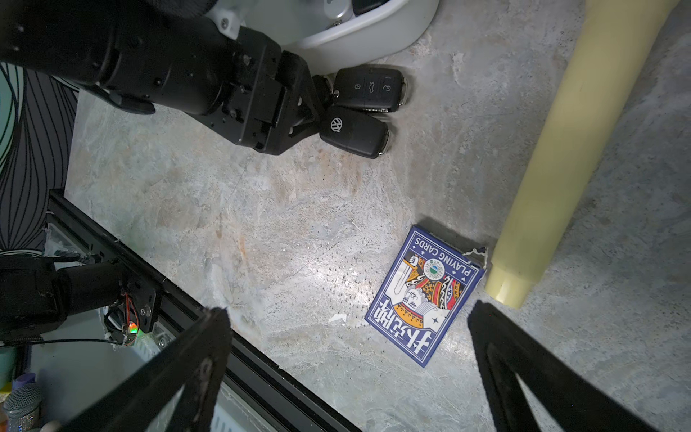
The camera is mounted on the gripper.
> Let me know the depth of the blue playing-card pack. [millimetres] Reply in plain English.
It's roughly 190 mm from the lens.
